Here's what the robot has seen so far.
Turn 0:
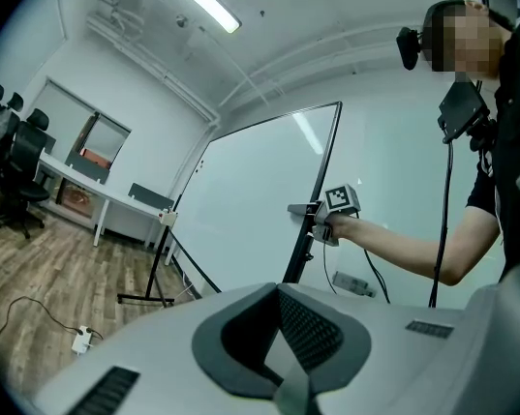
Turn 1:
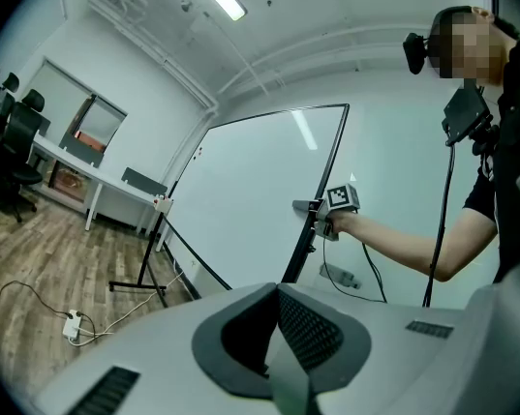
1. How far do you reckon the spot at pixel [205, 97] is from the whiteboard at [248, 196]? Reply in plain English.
Around 292.5 centimetres, point to point.
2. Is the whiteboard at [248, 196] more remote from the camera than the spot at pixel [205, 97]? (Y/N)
N
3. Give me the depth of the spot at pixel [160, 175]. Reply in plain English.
The spot at pixel [160, 175] sits about 242.7 centimetres away.
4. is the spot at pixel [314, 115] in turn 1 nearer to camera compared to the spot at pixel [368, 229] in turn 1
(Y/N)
N
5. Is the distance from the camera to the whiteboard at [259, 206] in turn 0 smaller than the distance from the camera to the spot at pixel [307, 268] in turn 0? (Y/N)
Y
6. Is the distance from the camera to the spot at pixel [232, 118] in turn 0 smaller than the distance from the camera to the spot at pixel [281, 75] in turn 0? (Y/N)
N
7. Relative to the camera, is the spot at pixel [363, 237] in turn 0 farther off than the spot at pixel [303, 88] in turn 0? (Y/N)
N
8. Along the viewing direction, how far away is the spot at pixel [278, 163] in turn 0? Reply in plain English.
About 59.6 centimetres from the camera.
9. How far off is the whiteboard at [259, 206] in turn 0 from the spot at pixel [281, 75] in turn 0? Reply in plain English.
That's roughly 240.3 centimetres.
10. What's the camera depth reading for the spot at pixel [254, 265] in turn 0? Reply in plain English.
Approximately 48.3 centimetres.
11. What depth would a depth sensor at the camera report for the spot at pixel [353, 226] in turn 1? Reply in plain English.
Estimated at 34.0 centimetres.
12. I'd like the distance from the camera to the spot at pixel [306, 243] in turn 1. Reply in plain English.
I'd estimate 43.6 centimetres.
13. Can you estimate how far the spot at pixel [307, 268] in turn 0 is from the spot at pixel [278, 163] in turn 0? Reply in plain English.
Close to 60.8 centimetres.
